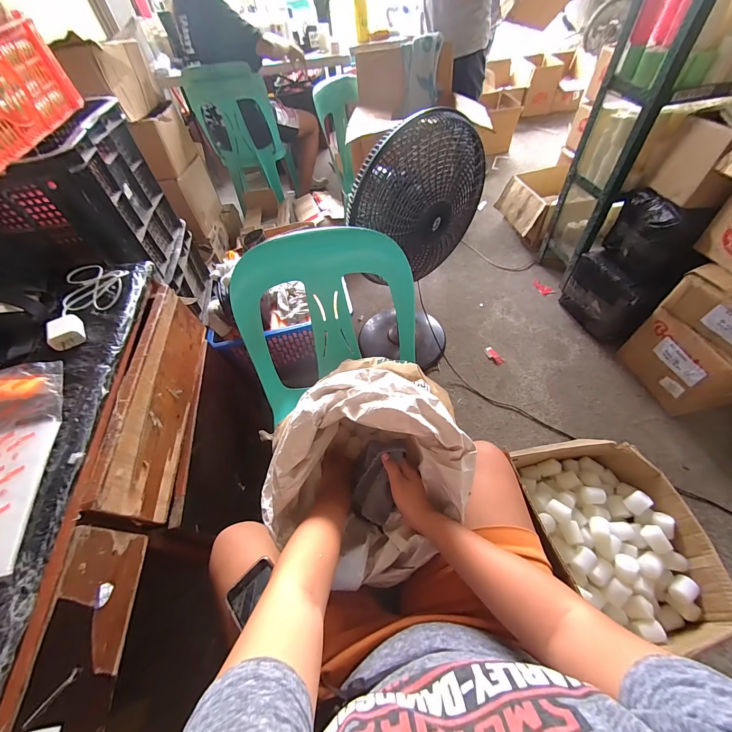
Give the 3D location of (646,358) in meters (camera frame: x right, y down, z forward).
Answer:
(1.035, -0.026, 1.172)

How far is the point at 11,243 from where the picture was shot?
1.857ft

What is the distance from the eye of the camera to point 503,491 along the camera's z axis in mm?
558

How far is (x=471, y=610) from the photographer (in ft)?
1.543

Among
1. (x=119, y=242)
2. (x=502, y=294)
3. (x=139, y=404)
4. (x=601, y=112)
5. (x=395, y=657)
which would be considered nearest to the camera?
(x=395, y=657)

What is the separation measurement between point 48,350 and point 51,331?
0.031 metres

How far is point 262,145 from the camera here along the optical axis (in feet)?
5.644

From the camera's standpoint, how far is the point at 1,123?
0.546 m

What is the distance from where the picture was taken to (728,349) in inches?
36.86

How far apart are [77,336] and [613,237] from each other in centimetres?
164.2

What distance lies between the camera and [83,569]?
37.6 cm

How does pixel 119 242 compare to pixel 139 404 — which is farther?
pixel 119 242

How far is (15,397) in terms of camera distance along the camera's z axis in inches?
16.77

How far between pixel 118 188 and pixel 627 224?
1.549 meters

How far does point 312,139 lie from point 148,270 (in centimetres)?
176.7

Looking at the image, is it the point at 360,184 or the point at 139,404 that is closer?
the point at 139,404

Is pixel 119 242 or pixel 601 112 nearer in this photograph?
pixel 119 242

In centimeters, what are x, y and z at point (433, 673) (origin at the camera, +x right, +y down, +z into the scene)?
(6.2, 28.1, 29.1)

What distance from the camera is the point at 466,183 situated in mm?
805

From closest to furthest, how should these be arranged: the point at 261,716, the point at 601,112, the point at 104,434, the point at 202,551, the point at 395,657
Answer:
the point at 261,716 → the point at 395,657 → the point at 104,434 → the point at 202,551 → the point at 601,112

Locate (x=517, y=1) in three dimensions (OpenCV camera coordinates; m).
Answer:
(0.888, -2.138, 1.867)

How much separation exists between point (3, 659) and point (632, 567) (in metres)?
0.943

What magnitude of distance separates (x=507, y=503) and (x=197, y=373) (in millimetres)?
645
